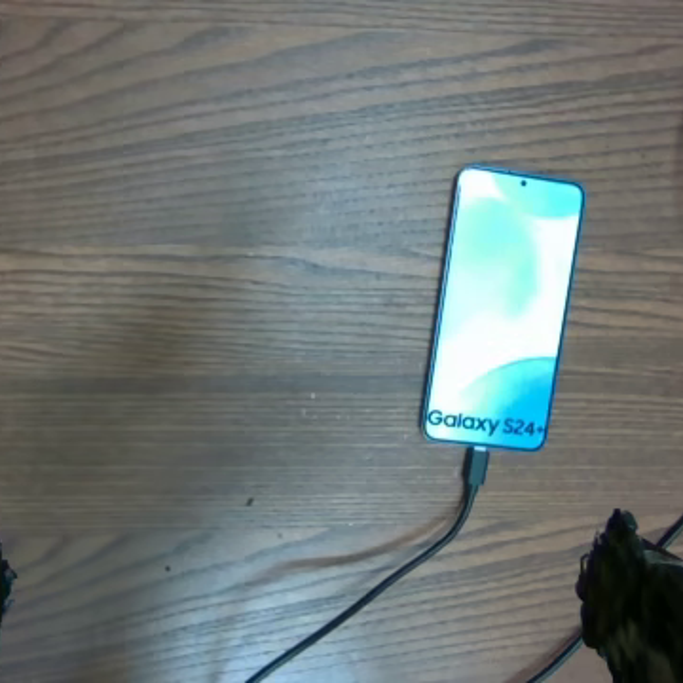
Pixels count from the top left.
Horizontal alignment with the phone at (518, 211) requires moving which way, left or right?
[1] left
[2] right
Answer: 2
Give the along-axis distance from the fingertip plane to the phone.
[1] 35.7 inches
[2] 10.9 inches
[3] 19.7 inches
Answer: 2
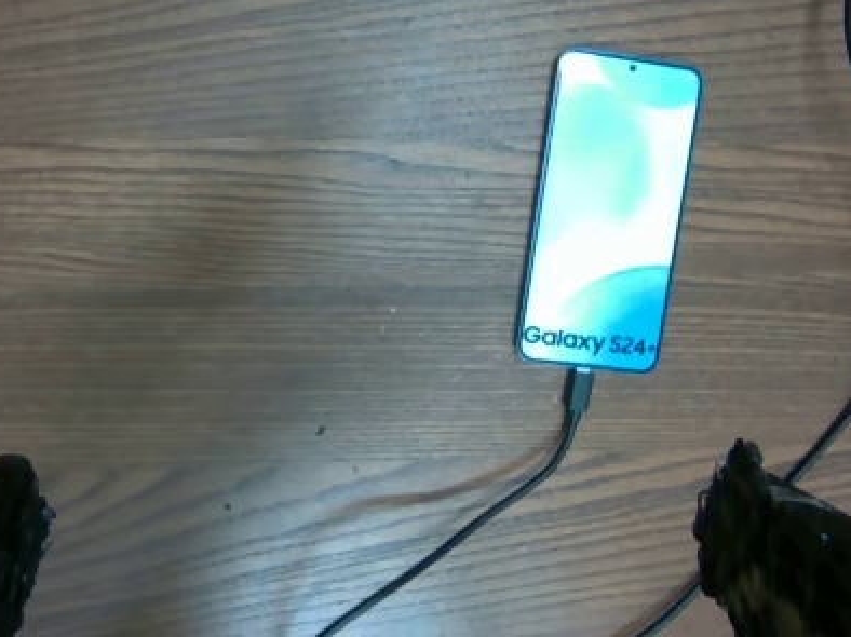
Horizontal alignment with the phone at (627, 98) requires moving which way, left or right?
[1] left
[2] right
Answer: 2
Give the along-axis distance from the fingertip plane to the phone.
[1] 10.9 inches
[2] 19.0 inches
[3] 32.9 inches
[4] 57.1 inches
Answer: 1
